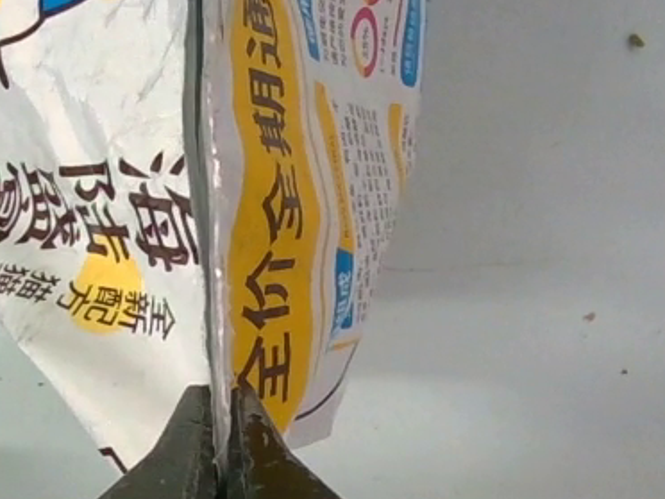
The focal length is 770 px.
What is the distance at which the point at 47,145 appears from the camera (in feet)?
0.588

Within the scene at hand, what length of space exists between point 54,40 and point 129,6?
25mm

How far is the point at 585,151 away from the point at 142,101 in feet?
1.196

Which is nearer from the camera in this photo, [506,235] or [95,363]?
[95,363]

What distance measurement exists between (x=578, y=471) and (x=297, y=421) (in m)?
0.376

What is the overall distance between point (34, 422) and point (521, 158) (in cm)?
29.8

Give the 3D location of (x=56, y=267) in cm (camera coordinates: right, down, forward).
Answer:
(-6.7, 0.4, 18.1)

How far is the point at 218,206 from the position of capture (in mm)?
142

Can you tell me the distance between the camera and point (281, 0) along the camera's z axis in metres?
0.168

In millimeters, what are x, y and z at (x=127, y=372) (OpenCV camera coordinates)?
(-44, 26, 159)

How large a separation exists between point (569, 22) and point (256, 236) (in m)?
0.355

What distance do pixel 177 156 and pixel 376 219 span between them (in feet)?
0.256

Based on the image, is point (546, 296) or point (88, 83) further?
point (546, 296)

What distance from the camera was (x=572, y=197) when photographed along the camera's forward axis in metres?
0.470

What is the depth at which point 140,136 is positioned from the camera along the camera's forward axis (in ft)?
0.509

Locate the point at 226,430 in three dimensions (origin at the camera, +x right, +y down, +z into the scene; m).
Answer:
(-0.016, 0.027, 0.114)

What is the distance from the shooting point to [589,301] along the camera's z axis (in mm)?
485

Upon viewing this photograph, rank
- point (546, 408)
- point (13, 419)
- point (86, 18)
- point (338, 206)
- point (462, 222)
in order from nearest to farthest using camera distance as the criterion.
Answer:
1. point (86, 18)
2. point (338, 206)
3. point (13, 419)
4. point (462, 222)
5. point (546, 408)

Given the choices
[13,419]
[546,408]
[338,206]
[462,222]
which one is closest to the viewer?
[338,206]

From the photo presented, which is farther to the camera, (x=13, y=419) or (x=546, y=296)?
(x=546, y=296)

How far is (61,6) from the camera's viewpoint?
0.168 m

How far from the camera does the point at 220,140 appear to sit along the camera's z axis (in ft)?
0.469

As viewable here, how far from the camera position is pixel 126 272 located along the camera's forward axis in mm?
164
